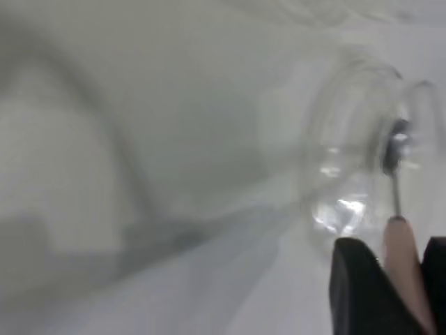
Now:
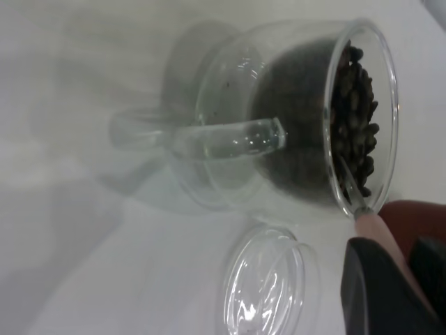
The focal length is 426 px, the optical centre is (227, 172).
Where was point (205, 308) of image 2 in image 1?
[295, 172]
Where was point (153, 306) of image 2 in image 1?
[223, 160]
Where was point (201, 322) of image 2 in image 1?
[291, 190]
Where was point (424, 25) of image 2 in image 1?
out of view
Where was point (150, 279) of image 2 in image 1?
[214, 119]
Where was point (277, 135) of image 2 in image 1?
out of view
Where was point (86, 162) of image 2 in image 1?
out of view
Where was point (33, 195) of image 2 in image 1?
out of view
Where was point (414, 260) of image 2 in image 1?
on the gripper
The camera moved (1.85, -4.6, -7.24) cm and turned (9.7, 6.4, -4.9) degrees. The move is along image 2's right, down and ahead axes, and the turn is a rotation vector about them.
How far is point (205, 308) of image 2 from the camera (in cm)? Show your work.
Same point in image 1: (295, 172)
Lens distortion: small
With the camera's turn undone = (295, 172) rotated by (-9.7, -6.4, 4.9) degrees = (244, 248)
Parallax in y = 248 - 308 = -60 px
Pixels from centre = 248 - 172 = 76 px
Depth = (focal length · move down - pixels from centre · move ahead) / parallax = (426 · (-4.6) - 76 · (-7.24)) / (-60) = (-1959.6 - (-550.24)) / (-60) = -1409.36 / (-60) = 23.5 cm
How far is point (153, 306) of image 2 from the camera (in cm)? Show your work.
Same point in image 1: (223, 160)
Lens distortion: small
With the camera's turn undone = (223, 160) rotated by (-9.7, -6.4, 4.9) degrees = (173, 230)
Parallax in y = 230 - 306 = -76 px
Pixels from centre = 230 - 172 = 58 px
Depth = (focal length · move down - pixels from centre · move ahead) / parallax = (426 · (-4.6) - 58 · (-7.24)) / (-76) = (-1959.6 - (-419.92)) / (-76) = -1539.68 / (-76) = 20.3 cm
